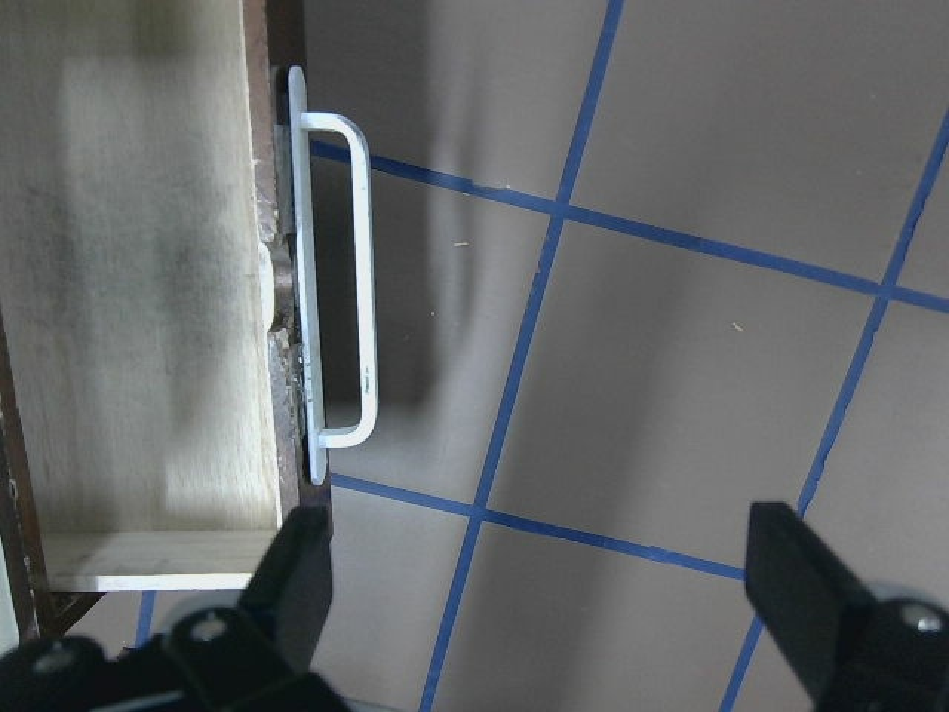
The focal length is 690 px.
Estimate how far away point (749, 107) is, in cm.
46.2
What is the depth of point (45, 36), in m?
0.35
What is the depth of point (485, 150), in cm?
47.2
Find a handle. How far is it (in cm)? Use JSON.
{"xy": [323, 438], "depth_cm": 35.3}
